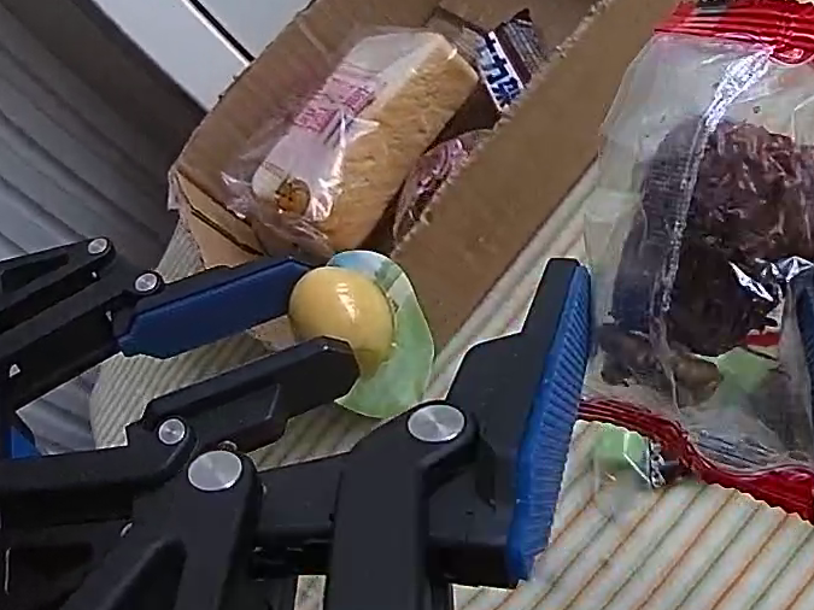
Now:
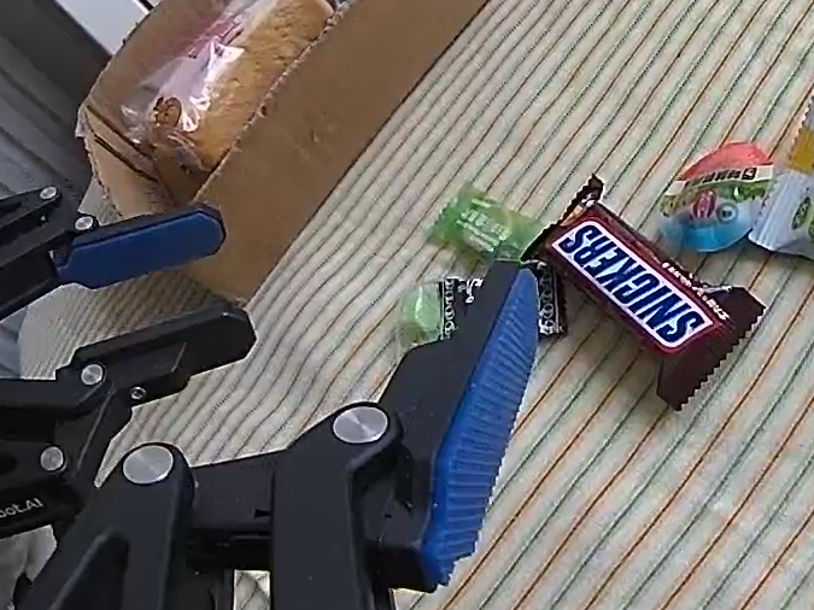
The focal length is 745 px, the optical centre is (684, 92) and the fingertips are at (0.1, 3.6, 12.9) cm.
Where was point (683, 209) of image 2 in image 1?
out of view
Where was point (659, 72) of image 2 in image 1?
out of view
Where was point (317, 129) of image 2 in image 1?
[485, 232]
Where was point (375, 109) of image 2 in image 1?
[543, 202]
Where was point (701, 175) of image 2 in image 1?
out of view
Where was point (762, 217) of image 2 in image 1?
out of view
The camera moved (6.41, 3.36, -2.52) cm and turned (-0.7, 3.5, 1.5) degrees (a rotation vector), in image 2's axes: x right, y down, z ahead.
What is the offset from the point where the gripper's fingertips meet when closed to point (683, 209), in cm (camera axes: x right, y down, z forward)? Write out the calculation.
Same point in image 1: out of view, so can't triangulate
Depth ≈ 23.4 cm
Right of the camera = (x − centre x) × depth / focal length = (683 − 684) × 23.4 / 745 = 0.0 cm
Down from the camera = (y − centre y) × depth / focal length = (209 − 92) × 23.4 / 745 = 3.7 cm
From the fingertips = (right, down, depth) − fingertips = (0.0, 3.7, 23.4) − (0.1, 3.6, 12.9) = (-0.1, 0.1, 10.5) cm
If I closed now, would that point be between the fingertips? no
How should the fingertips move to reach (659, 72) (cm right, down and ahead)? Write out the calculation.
Same point in image 1: out of view, so can't triangulate
Depth ≈ 29.0 cm
Right of the camera = (x − centre x) × depth / focal length = (659 − 684) × 29.0 / 745 = -1.0 cm
Down from the camera = (y − centre y) × depth / focal length = (72 − 92) × 29.0 / 745 = -0.8 cm
From the fingertips = (right, down, depth) − fingertips = (-1.0, -0.8, 29.0) − (0.1, 3.6, 12.9) = (-1.1, -4.4, 16.1) cm
If I closed now, would that point be between the fingertips? no
